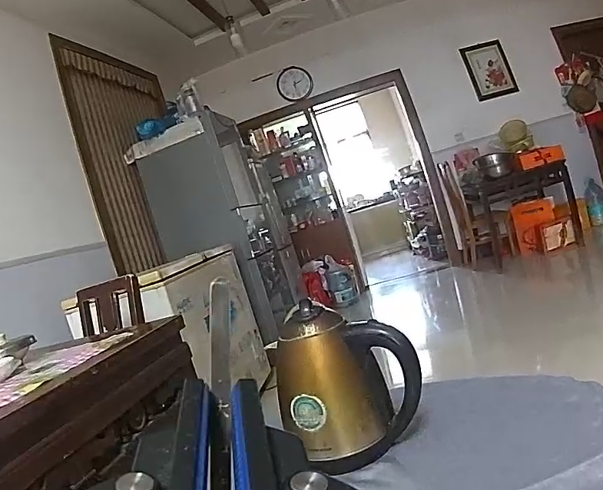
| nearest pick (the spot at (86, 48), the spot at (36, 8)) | The spot at (36, 8). |
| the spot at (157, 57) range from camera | 391 cm. |
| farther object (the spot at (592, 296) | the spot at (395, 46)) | The spot at (395, 46). |
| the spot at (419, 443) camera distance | 60 cm. |
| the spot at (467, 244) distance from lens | 443 cm. |
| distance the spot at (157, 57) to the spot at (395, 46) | 234 cm. |
